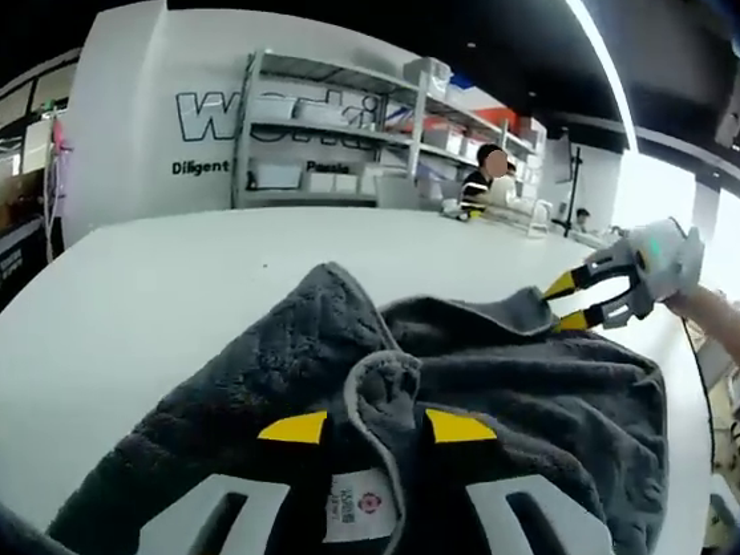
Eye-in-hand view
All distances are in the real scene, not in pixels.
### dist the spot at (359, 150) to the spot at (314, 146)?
21 in

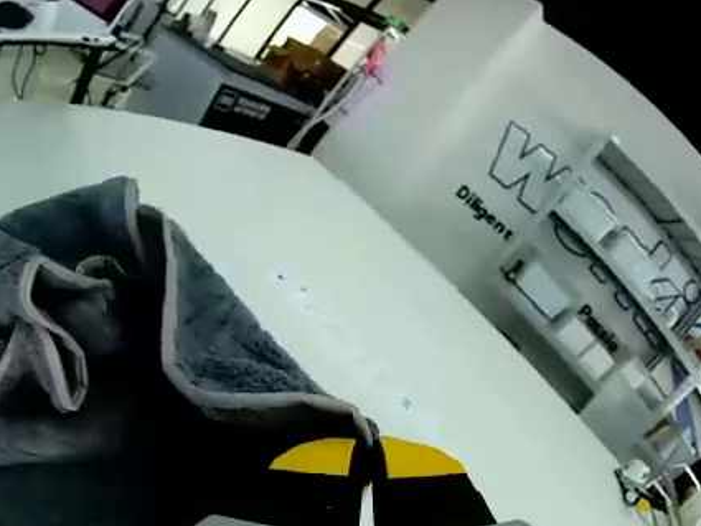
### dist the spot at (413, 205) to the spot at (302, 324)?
93 in

